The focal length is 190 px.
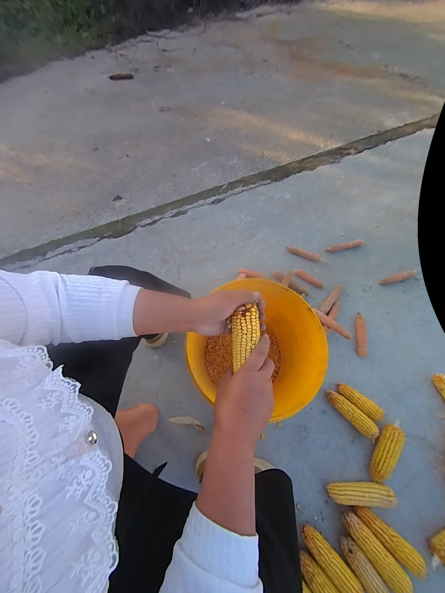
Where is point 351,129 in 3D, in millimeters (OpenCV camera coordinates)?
(885, -1149, 1283)

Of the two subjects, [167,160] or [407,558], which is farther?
[167,160]

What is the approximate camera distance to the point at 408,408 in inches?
25.55

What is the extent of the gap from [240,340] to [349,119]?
188.0 centimetres

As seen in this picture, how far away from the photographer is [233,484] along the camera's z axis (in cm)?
20.4

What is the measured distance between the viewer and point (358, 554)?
1.522 feet

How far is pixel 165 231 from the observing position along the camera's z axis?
92.5cm

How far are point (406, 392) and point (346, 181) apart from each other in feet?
3.619

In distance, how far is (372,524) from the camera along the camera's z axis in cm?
48.6

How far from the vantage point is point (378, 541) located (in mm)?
476

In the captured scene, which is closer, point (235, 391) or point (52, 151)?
point (235, 391)

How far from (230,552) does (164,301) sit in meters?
0.269

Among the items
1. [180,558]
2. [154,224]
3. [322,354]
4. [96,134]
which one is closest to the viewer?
[180,558]

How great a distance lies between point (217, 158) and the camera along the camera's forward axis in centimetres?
114.0

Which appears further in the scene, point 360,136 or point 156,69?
point 156,69

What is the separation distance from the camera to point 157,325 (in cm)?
28.2

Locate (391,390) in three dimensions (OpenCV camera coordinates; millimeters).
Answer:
(604, 337, 668)

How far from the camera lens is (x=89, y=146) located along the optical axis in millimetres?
1142

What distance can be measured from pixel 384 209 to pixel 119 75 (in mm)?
2178

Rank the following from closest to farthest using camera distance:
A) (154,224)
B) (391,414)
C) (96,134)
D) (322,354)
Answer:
1. (322,354)
2. (391,414)
3. (154,224)
4. (96,134)

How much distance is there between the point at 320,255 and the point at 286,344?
1.666 ft

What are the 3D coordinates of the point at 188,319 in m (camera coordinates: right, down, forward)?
(-0.051, 0.035, 0.284)

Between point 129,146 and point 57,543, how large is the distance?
62.93 inches
